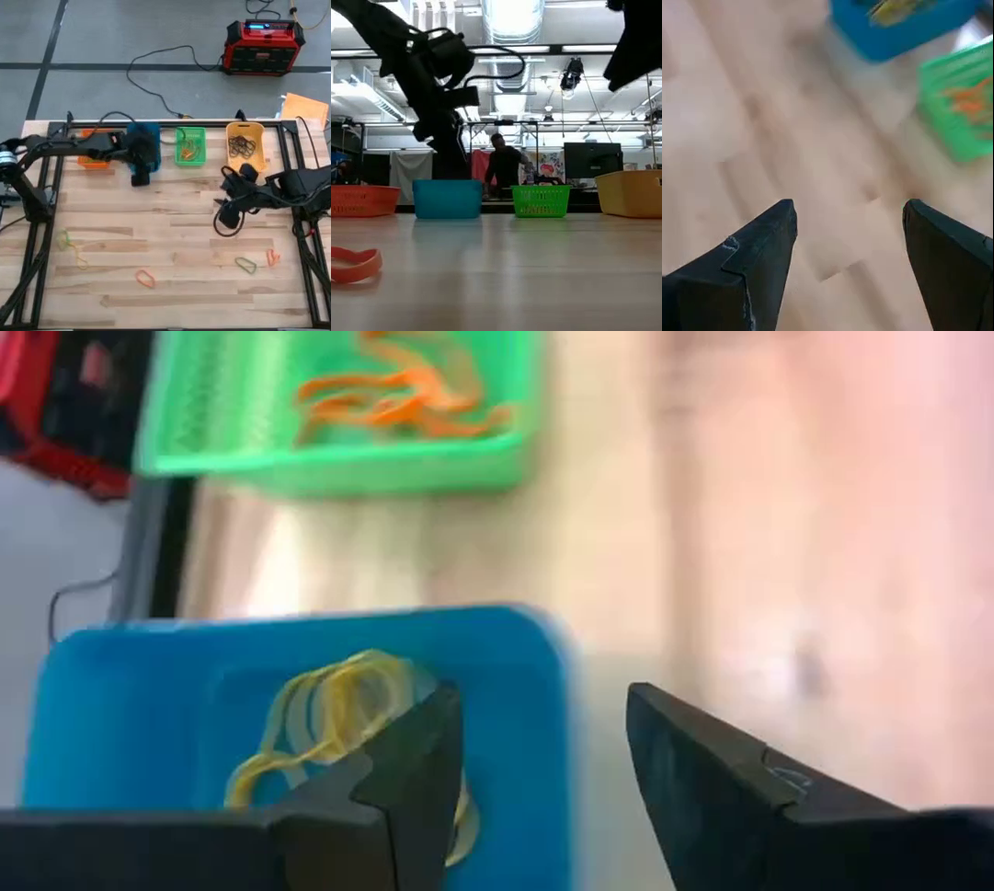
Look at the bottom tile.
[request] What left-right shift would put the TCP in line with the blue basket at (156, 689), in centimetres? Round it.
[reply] left by 15
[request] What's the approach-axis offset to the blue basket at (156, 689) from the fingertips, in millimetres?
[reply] 86
